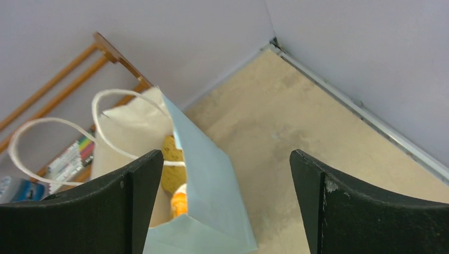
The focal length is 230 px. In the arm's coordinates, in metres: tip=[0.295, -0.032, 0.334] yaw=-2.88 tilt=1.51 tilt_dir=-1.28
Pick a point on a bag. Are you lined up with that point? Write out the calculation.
Bag: at (210, 230)
Going straight down, the gripper lands at: (311, 236)
Offset right in the picture ≈ -0.080 m
Offset up in the picture ≈ -0.019 m (measured in the arm's xy plane; from this camera angle, the point appears above the landing spot)
Picture right, in the arm's axes = (cos(yaw), sin(yaw)) = (cos(-2.88), sin(-2.88)) = (-0.966, -0.259)
Picture up, in the arm's axes = (-sin(yaw), cos(yaw)) = (0.259, -0.966)
Move = offset right × picture right + offset up × picture up = -0.080 × (-0.966, -0.259) + (-0.019) × (0.259, -0.966) = (0.072, 0.039) m
New position = tip + move = (0.295, -0.032) + (0.072, 0.039) = (0.367, 0.007) m
Distance to move = √(0.072² + 0.039²) = 0.082 m
Lined up (within 0.02 m)? 0.082 ≥ 0.02, so no
